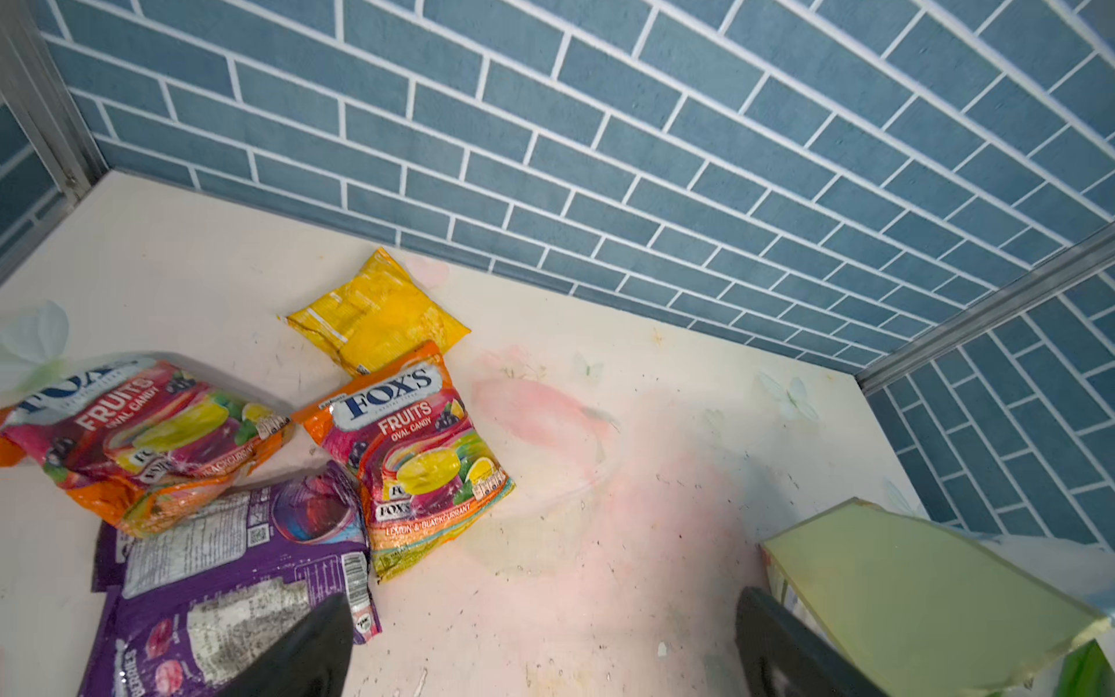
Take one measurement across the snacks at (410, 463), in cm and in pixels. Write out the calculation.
Real size ≈ 15.1 cm
Opposite edges: (363, 376), (451, 539)
Size in the image = √((451 - 363)² + (539 - 376)²) = 185 px
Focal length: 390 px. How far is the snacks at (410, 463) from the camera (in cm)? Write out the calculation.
Distance from the camera = focal length · real size / size in the image = 390 · 15.1 / 185 = 31.8 cm
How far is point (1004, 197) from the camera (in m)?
0.48
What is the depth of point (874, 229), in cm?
51.2
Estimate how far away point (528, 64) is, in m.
0.36
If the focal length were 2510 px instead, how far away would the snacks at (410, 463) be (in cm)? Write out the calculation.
Distance from the camera = focal length · real size / size in the image = 2510 · 15.1 / 185 = 204.9 cm
